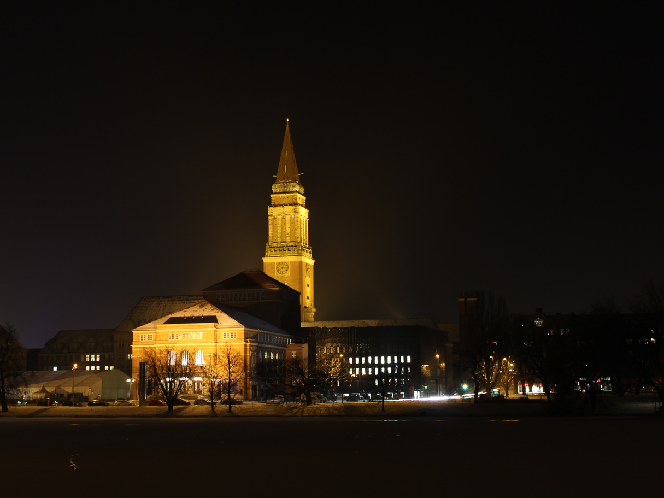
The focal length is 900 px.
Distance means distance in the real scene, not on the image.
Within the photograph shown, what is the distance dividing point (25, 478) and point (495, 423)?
141 feet

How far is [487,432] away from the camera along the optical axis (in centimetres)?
5199

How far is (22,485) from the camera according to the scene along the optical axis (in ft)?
83.0

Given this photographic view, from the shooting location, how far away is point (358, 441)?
44.6m

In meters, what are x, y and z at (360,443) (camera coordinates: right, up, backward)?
(1.40, -9.41, -43.65)

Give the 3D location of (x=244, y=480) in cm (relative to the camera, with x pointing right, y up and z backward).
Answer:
(-257, -679, -2633)

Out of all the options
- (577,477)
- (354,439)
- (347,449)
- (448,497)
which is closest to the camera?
(448,497)

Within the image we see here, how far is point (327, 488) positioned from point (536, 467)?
8.75m

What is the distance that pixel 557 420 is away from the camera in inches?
2773

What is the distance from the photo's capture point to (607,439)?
148 feet

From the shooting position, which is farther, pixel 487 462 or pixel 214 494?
pixel 487 462

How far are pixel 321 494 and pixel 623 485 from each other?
8.29m

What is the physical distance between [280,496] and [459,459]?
12.1m

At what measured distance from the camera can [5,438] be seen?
5083 cm

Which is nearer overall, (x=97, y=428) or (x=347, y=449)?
(x=347, y=449)

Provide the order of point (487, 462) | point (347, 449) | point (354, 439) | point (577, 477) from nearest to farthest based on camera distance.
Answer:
1. point (577, 477)
2. point (487, 462)
3. point (347, 449)
4. point (354, 439)

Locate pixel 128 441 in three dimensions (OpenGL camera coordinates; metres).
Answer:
(-10.61, -10.02, -46.56)

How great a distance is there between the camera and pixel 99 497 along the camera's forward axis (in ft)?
73.8

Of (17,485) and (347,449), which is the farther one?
(347,449)

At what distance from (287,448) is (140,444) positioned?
338 inches

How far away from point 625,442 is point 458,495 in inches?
896

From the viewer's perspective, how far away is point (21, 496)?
22958mm

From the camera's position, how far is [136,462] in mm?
32992
